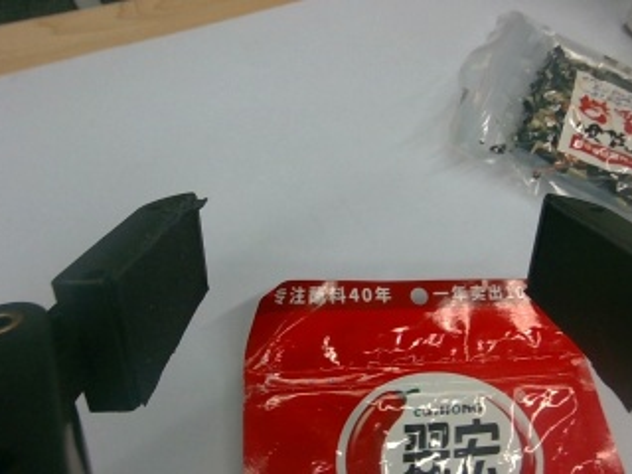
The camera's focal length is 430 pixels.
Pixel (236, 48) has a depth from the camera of 29.1 centimetres.
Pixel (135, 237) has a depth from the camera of 8.0 centimetres.
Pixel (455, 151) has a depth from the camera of 26.6 centimetres.
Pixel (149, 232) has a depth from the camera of 8.2 centimetres.
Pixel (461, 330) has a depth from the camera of 19.0 centimetres.
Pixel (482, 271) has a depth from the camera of 22.1 centimetres.
